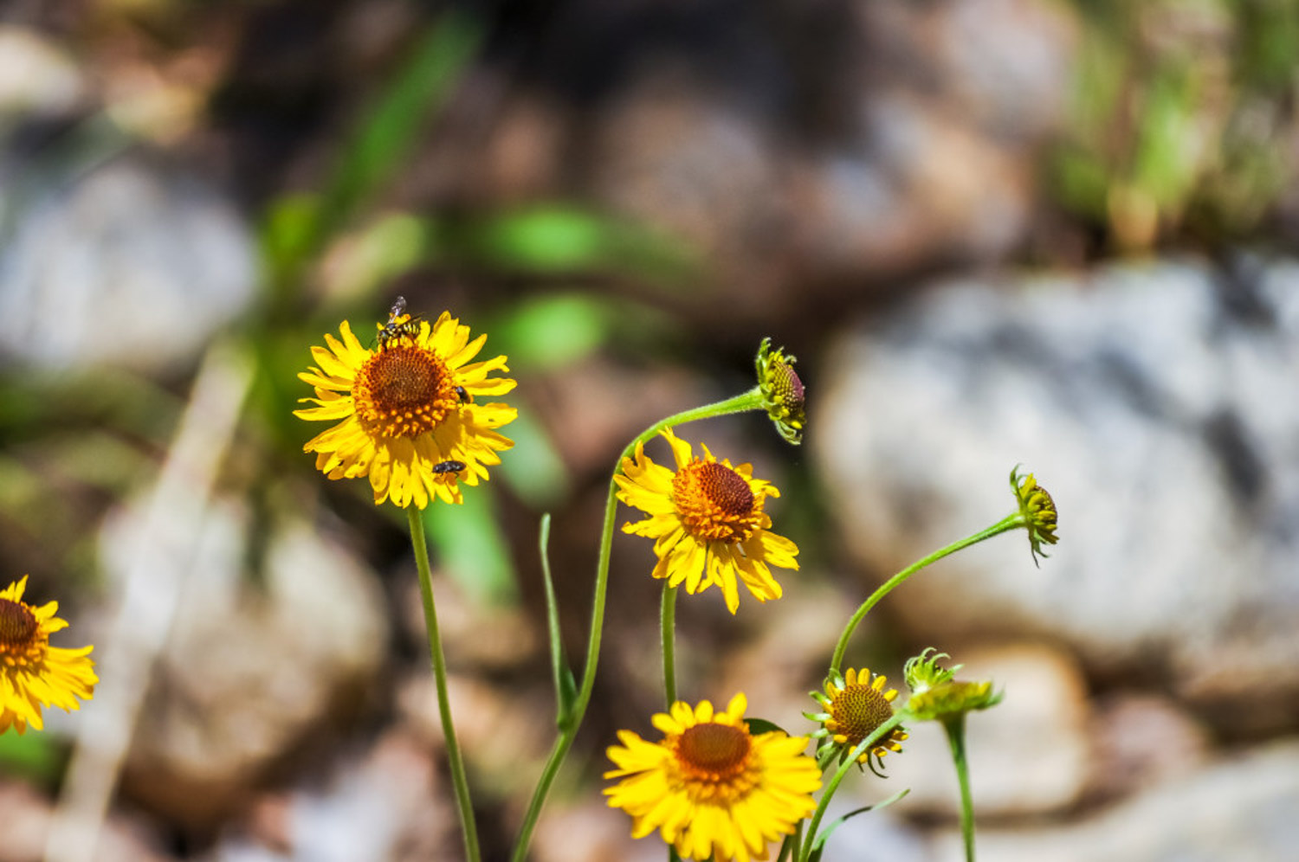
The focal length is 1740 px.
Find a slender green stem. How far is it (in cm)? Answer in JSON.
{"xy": [912, 570], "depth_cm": 33.8}
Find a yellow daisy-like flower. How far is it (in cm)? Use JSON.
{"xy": [408, 409], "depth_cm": 35.9}
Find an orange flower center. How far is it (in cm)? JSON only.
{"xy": [403, 391], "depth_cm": 36.0}
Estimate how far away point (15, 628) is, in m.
0.335
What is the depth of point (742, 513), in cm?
36.8
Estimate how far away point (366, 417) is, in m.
0.359
